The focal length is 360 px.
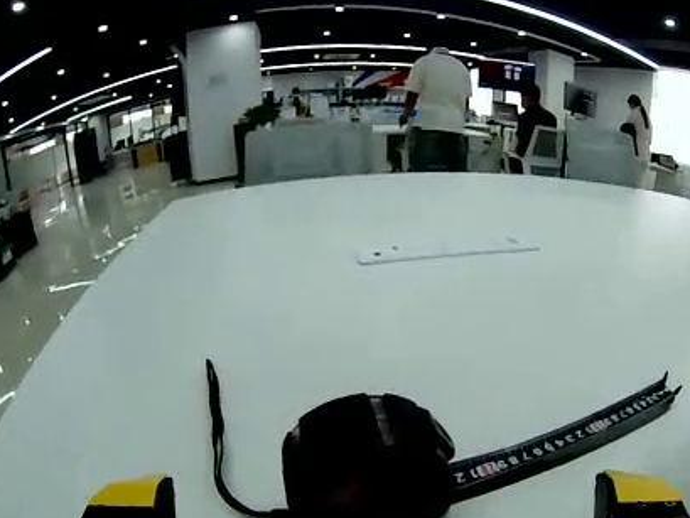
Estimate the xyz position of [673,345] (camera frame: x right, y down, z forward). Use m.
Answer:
(0.368, 0.085, 0.268)

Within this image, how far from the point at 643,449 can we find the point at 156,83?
7.158 meters

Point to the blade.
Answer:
(566, 431)

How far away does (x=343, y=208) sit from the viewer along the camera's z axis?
712 mm

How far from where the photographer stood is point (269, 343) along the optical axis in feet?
1.084

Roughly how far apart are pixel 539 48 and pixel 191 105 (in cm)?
618.5

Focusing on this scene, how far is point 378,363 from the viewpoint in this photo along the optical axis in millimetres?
296

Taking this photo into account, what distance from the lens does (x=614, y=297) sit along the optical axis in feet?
1.200

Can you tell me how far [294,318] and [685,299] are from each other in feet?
1.825

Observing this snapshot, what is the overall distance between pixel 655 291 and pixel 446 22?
635.8cm

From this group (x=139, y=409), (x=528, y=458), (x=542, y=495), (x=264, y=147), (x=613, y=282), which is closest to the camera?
(x=542, y=495)

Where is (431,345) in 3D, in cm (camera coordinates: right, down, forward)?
(7.8, 7.9, 31.5)

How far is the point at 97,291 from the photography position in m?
0.464

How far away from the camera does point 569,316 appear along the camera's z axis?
33.8cm

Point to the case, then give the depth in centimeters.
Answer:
(368, 468), 12.9 centimeters

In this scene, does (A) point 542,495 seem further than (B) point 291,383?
No

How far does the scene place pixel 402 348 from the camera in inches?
12.28

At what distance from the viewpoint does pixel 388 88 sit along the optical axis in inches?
216.18

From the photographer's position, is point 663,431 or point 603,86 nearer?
point 663,431
